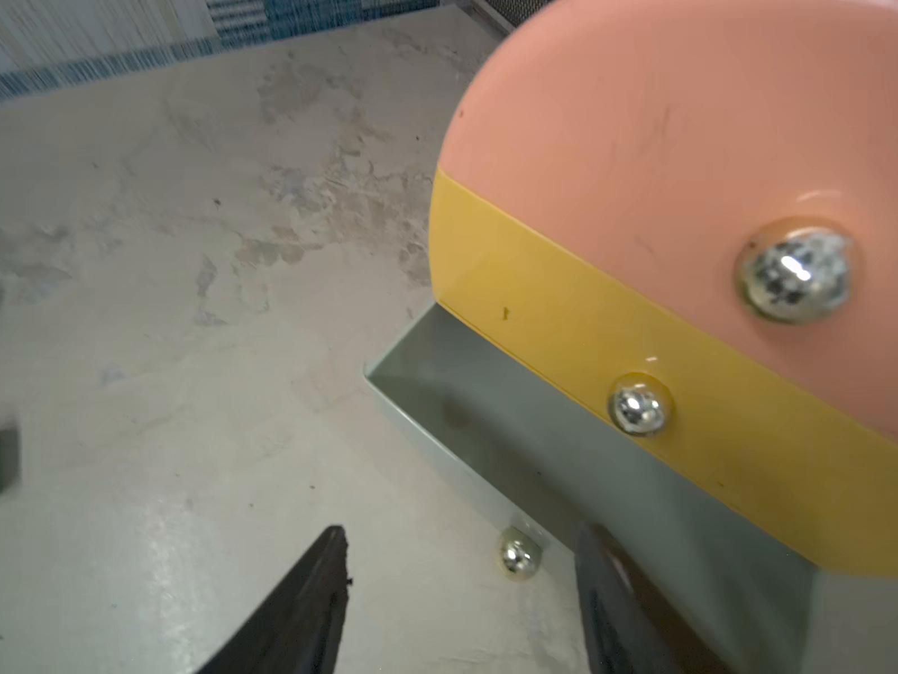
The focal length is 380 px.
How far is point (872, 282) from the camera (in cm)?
7.8
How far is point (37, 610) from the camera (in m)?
0.213
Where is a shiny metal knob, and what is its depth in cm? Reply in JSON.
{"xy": [795, 270], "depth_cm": 7.8}
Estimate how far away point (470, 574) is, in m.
0.238
